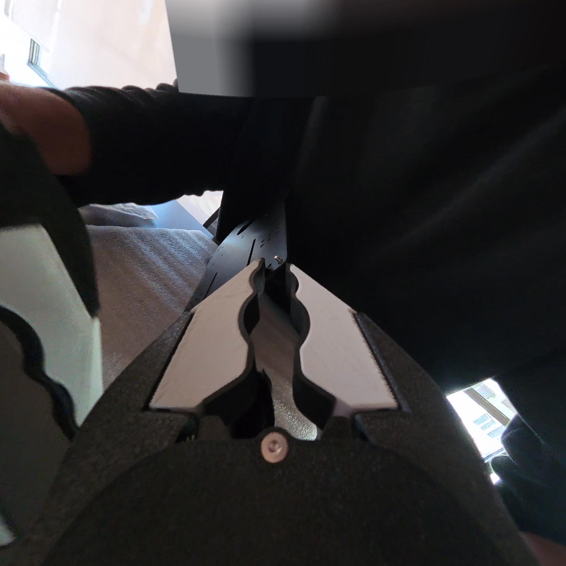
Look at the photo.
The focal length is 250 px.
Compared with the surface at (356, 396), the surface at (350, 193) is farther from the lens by 19.1 centimetres.
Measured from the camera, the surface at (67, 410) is 9.3 centimetres away.
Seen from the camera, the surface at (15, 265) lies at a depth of 8.4 centimetres.
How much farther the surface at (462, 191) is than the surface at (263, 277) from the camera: 7.4 centimetres.
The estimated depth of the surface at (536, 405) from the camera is 19.9 centimetres.
